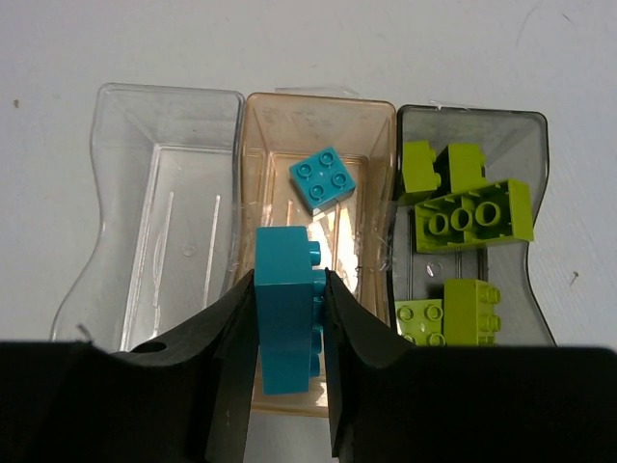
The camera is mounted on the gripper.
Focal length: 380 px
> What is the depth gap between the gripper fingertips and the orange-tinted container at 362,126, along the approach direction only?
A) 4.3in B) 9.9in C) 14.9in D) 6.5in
A)
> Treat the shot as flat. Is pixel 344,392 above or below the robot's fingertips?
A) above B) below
B)
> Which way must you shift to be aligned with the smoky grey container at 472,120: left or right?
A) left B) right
B)
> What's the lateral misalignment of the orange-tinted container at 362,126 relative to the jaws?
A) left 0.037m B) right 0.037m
B)
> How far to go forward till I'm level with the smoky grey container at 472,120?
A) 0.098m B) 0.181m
A)
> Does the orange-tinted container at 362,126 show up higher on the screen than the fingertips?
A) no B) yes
B)
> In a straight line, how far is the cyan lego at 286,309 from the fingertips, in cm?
2.3cm
